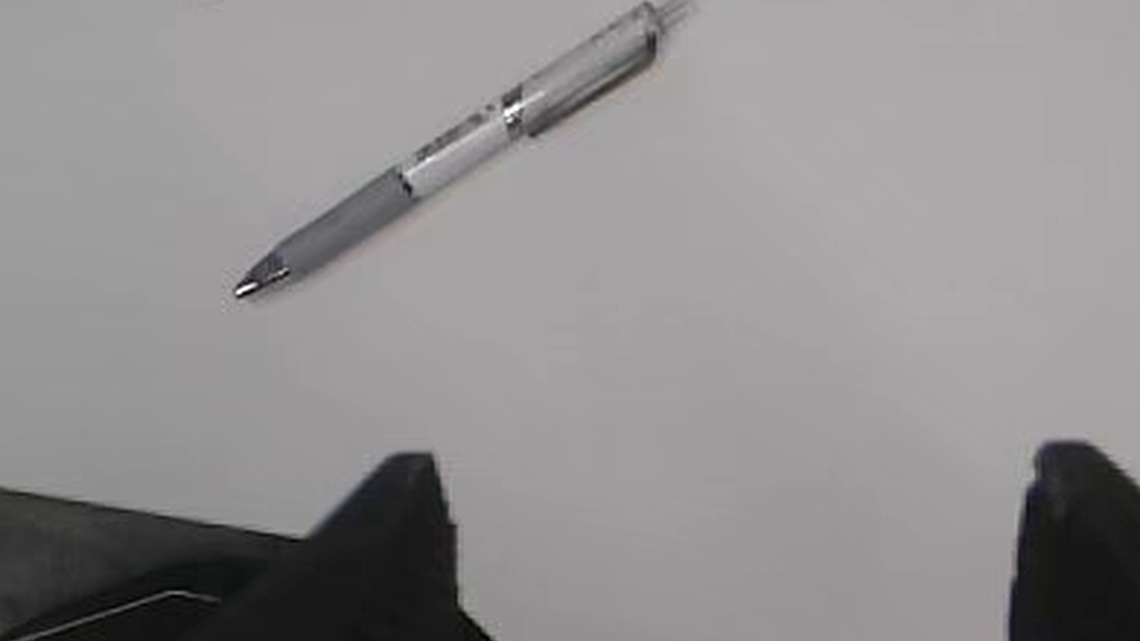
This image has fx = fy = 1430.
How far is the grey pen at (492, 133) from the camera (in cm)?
39.5
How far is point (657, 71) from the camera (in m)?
0.41
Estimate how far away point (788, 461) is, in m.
0.38
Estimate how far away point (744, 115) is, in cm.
40.2
